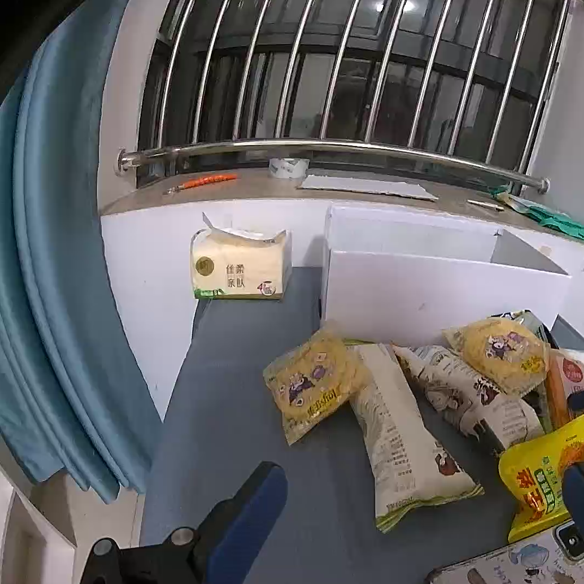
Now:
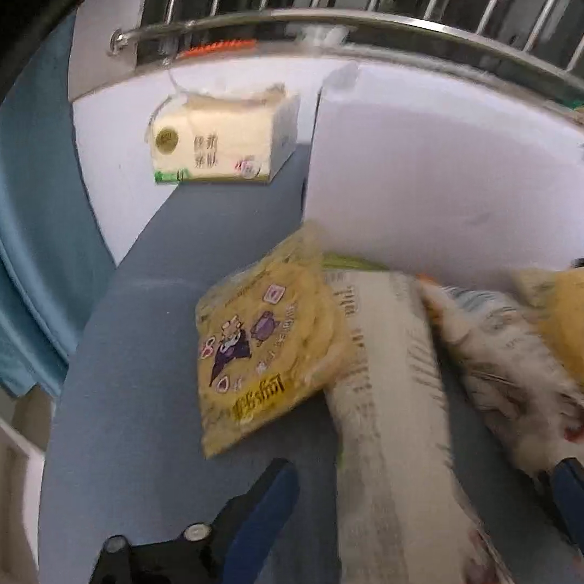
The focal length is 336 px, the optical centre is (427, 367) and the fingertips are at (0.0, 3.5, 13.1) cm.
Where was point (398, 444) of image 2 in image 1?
[396, 413]
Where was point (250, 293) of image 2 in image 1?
[303, 360]
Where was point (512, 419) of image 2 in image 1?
[456, 409]
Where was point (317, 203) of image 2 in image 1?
[333, 310]
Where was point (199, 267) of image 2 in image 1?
[253, 353]
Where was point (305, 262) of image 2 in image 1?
[333, 340]
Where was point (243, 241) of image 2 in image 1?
[278, 337]
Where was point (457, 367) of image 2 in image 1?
[422, 390]
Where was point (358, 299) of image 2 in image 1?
[363, 356]
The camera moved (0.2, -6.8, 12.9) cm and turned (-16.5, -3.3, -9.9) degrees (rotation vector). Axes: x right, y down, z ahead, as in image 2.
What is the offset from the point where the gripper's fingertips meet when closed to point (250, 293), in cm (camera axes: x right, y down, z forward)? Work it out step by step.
In image 1: (303, 360)
Lens distortion: too large to triangulate
Estimated depth ≈ 13.9 cm
Right of the camera ≈ -8.2 cm
Down from the camera ≈ -3.5 cm
Offset = (right, down, depth) - fingertips = (-8.2, -3.5, 13.9) - (0.0, 3.5, 13.1) = (-8.2, -7.0, 0.8) cm
Between the fingers? no
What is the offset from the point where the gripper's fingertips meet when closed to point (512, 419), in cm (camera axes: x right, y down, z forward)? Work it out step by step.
In image 1: (456, 409)
Lens distortion: small
Corrected for the turn = (456, 409) rotated by (16.5, 3.3, 9.9) degrees = (476, 318)
Shift in y = 318 - 419 = -101 px
Pixels from centre = 318 - 367 = -49 px
Depth = (focal length · move down - pixels from centre · move ahead) / shift = (336 · (-6.8) - (-49) · 12.9) / (-101) = (-2284.8 - (-632.1)) / (-101) = -1652.7 / (-101) = 16.4 cm
Right of the camera ≈ 4.3 cm
Down from the camera ≈ 2.6 cm
Offset = (right, down, depth) - fingertips = (4.3, 2.6, 16.4) - (0.0, 3.5, 13.1) = (4.3, -0.9, 3.3) cm
Between the fingers? no
